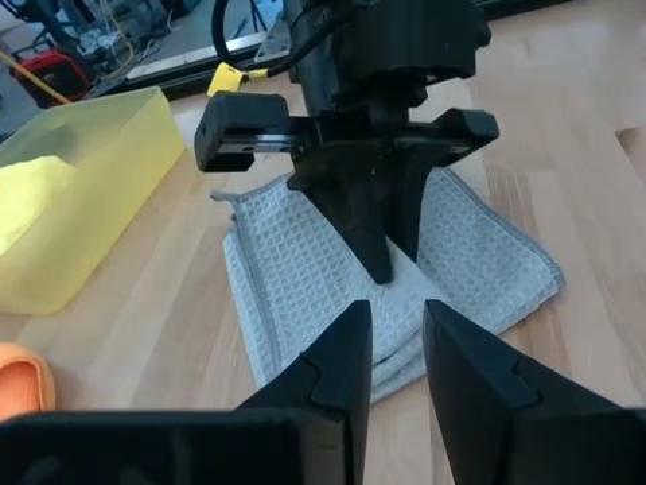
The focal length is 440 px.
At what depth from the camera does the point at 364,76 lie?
0.703 ft

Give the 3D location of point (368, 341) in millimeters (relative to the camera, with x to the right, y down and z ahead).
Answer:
(9, 19, 84)

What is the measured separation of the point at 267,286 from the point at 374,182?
0.100 metres

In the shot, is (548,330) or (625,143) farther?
(625,143)

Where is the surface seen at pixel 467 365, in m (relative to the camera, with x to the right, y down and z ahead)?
(0.025, 0.021, 0.072)

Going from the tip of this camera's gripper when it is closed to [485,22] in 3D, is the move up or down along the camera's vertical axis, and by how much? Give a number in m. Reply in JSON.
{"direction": "up", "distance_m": 0.128}

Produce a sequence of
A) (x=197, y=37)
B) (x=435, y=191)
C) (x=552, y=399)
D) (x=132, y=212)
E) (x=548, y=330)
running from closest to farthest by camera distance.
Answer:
1. (x=552, y=399)
2. (x=548, y=330)
3. (x=435, y=191)
4. (x=132, y=212)
5. (x=197, y=37)

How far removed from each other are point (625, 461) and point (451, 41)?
0.197 m

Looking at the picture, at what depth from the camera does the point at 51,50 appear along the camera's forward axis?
3.509 m

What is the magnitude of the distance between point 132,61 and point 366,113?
4135mm

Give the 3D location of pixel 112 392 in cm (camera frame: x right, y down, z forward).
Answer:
(-13.6, 9.8, 29.3)

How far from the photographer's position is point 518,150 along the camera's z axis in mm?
321

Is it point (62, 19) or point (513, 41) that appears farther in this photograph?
point (62, 19)

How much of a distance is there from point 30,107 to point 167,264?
169.09 inches

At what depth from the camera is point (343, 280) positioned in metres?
0.273

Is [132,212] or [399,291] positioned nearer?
[399,291]

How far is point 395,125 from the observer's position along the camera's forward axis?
240 mm

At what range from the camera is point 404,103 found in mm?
238

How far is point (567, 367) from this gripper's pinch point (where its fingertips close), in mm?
144

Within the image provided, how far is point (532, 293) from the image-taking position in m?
0.234

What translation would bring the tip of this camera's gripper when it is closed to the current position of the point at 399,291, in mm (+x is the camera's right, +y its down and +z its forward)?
(23, 7, 128)

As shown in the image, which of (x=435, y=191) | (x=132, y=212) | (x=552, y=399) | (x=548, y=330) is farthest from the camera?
(x=132, y=212)

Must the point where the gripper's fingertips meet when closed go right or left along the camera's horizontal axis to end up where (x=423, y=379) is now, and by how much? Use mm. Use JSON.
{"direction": "right", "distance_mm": 34}

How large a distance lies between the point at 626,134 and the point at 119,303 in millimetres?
402

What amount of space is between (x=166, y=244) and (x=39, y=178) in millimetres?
160

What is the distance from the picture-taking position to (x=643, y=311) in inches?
8.12

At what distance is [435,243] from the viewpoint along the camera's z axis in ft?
0.931
